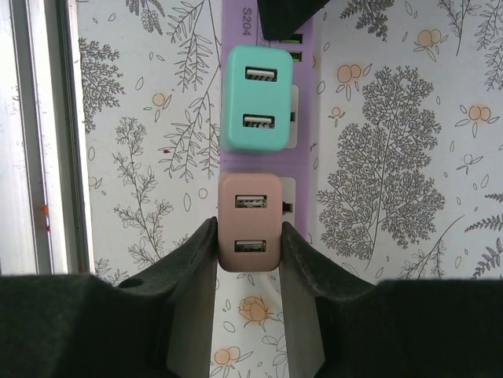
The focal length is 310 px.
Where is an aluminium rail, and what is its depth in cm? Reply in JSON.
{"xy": [47, 134], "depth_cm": 18.3}
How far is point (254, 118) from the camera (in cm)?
11.9
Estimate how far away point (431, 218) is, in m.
0.21
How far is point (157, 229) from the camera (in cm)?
19.3
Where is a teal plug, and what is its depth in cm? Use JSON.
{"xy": [255, 99], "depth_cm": 11.9}
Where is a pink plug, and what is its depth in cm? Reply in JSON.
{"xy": [250, 224], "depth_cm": 12.6}
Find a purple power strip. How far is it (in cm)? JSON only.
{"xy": [306, 118], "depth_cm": 16.7}
